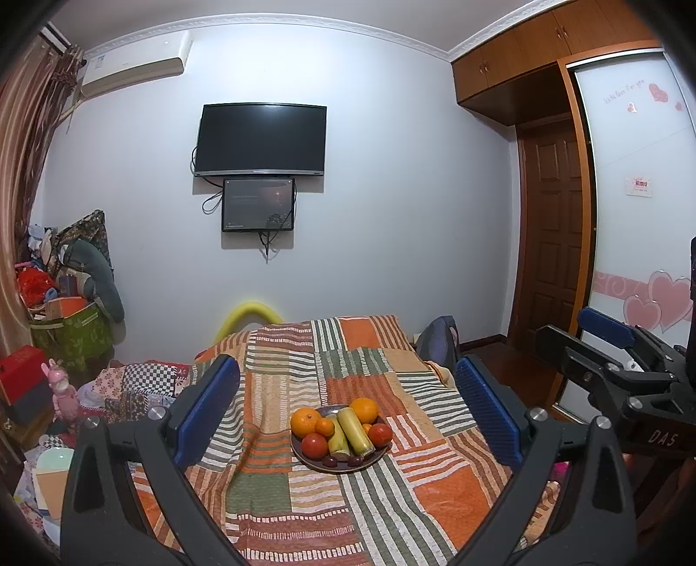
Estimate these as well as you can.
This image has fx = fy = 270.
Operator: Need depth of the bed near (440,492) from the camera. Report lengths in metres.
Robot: 0.31 m.
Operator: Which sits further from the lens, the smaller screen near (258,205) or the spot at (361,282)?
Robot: The spot at (361,282).
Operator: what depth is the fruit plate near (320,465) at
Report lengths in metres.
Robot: 0.39 m.
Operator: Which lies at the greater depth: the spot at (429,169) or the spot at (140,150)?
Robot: The spot at (429,169).
